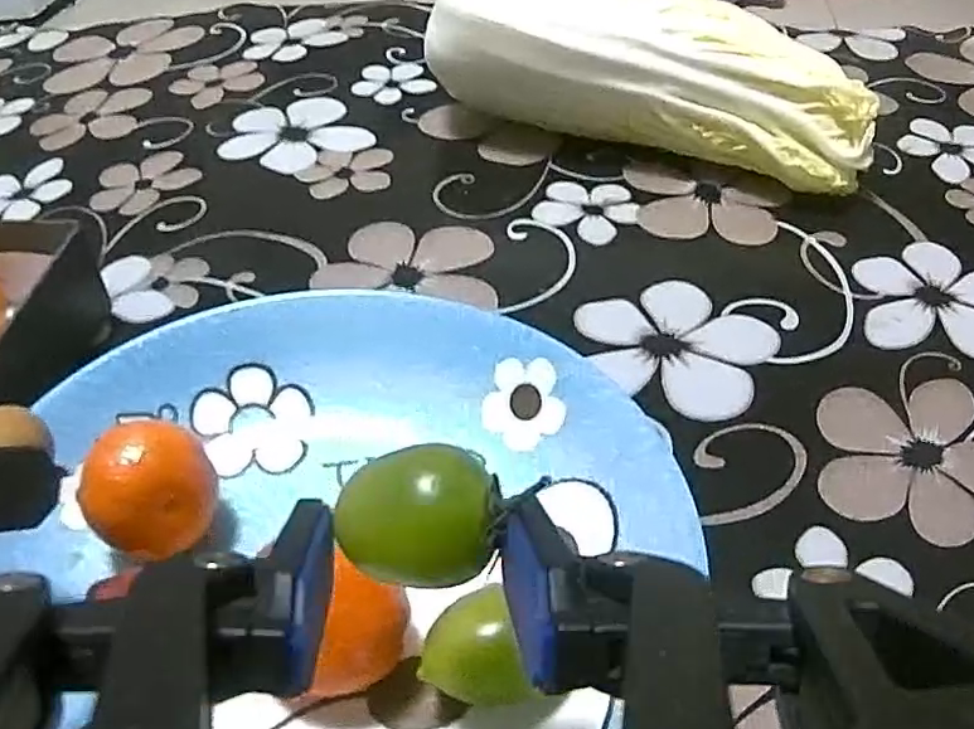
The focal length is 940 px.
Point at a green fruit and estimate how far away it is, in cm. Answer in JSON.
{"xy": [412, 515], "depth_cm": 13.3}
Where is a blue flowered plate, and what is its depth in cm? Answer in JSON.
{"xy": [294, 389], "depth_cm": 29.5}
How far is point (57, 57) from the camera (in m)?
0.570
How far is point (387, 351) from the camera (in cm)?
29.1
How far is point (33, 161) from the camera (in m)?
0.463
